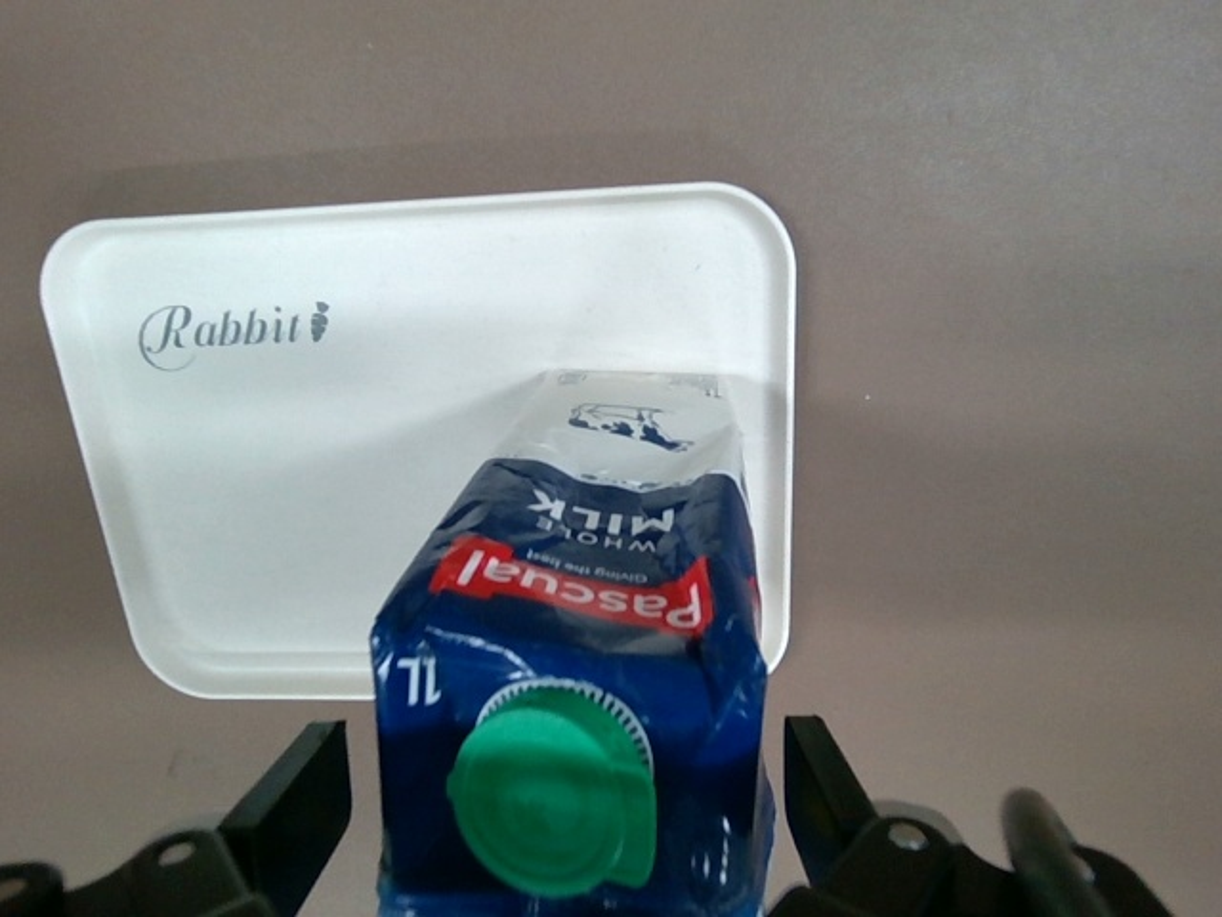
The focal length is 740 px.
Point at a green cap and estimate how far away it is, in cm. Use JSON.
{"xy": [556, 791], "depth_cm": 11.6}
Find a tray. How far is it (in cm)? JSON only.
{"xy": [384, 461], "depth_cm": 32.0}
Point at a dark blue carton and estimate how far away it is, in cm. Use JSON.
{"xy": [575, 612], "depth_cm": 13.7}
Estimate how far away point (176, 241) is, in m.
0.299
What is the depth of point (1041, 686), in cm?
33.5
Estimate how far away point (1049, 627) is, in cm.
32.7
